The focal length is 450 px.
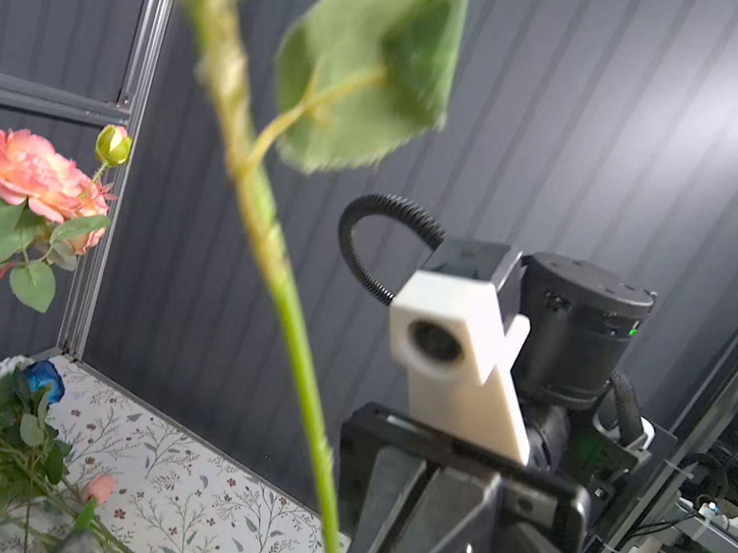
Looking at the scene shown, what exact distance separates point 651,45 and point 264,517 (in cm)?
85.0

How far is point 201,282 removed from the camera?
32.45 inches

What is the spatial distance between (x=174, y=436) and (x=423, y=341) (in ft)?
2.50

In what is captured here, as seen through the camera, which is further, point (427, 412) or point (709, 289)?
point (709, 289)

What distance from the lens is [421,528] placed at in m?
0.16

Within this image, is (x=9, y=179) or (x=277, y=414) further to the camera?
(x=277, y=414)

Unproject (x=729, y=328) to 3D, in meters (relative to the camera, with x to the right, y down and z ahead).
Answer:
(0.491, 0.070, 0.719)

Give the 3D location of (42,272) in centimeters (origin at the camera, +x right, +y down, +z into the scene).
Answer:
(-25.3, -0.3, 31.7)

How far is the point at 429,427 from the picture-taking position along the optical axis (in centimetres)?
21.0

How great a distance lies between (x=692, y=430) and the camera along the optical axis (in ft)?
2.37

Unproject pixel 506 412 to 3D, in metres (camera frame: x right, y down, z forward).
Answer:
(0.051, 0.050, 0.184)

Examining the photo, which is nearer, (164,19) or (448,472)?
(448,472)

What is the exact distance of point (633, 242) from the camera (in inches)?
28.18

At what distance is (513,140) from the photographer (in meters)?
0.71

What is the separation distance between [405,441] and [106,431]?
2.353 feet

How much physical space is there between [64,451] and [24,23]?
0.56 meters

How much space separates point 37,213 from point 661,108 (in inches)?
29.50

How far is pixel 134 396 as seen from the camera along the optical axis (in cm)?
82.4

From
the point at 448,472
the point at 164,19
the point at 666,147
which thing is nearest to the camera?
the point at 448,472

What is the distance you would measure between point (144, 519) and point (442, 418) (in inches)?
23.83

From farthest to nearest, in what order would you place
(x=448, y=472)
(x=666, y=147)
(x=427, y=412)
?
(x=666, y=147) → (x=427, y=412) → (x=448, y=472)

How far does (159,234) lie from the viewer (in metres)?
0.82

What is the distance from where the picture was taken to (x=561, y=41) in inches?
26.99
